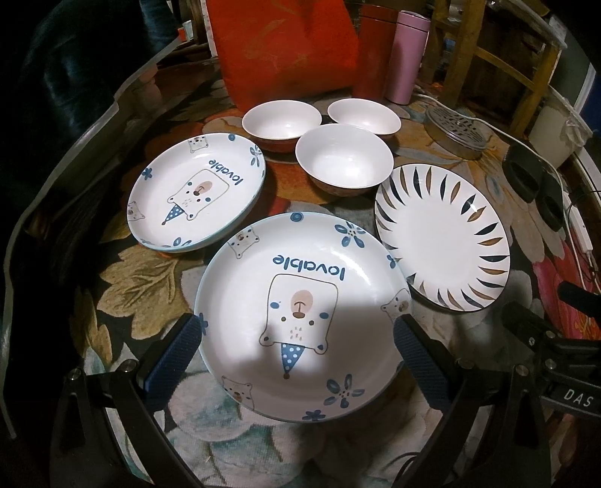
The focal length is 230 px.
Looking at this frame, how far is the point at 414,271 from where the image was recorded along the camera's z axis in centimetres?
22.2

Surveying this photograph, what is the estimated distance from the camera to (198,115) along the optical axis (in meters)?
0.377

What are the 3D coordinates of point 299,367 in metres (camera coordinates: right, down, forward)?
(0.000, 0.101, 0.183)

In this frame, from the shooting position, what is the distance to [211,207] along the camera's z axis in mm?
259

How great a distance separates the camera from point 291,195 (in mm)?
275

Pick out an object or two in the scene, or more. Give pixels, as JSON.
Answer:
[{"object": "red canister", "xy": [375, 52]}, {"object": "pink bottle", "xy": [407, 56]}, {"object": "red bag", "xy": [286, 48]}]

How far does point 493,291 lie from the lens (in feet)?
0.621

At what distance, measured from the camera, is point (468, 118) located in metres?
0.404

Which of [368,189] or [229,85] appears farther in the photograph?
[229,85]

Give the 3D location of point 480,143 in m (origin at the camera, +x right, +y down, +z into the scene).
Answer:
(0.334, -0.199, 0.295)

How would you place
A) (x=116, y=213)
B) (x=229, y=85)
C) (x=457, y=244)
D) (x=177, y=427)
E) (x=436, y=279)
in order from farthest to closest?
(x=229, y=85), (x=116, y=213), (x=457, y=244), (x=436, y=279), (x=177, y=427)

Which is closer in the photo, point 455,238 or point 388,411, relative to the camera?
point 388,411

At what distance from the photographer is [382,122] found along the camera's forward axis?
0.995 ft

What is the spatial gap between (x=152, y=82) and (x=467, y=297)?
0.658 metres

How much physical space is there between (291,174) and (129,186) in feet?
0.873

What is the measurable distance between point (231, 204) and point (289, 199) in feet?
0.223

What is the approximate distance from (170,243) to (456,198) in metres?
0.373

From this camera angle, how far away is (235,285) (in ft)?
0.696
